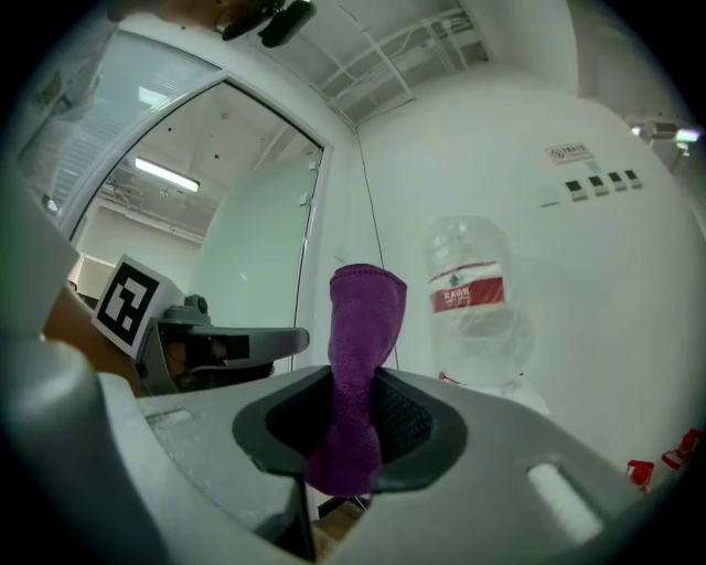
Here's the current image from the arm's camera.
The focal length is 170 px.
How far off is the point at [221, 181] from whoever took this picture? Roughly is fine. Approximately 94 inches
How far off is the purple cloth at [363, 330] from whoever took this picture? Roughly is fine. Approximately 4 inches
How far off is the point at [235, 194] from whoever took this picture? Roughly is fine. Approximately 43 inches
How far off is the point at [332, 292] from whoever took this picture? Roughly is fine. Approximately 4 inches
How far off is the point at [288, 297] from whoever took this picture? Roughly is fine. Approximately 28 inches
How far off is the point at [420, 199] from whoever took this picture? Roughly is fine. Approximately 30 inches
